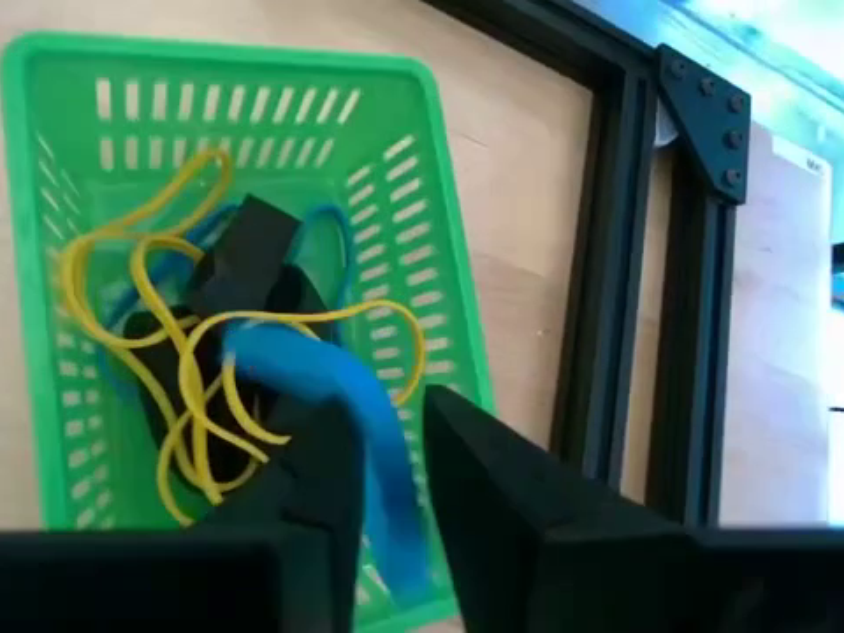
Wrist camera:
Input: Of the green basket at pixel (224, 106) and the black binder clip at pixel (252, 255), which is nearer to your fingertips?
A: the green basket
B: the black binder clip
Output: B
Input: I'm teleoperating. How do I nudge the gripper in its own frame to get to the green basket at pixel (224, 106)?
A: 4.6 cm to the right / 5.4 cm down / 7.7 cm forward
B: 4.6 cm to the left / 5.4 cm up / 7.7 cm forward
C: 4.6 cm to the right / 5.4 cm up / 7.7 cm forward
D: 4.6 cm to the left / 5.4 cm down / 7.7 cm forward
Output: B
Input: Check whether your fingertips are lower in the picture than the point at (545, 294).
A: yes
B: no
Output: A
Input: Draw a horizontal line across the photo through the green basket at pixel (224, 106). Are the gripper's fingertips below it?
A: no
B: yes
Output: B
